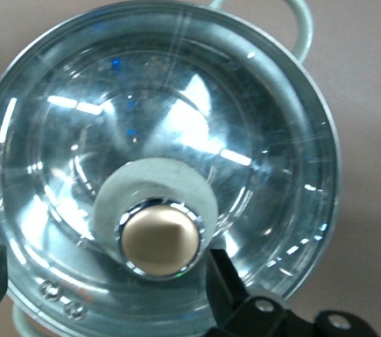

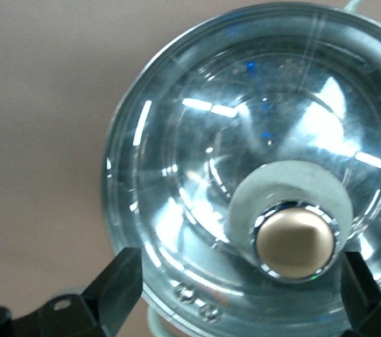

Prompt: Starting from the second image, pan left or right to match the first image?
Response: right

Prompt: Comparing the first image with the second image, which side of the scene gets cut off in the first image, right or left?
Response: left

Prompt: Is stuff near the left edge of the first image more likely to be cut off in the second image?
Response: no

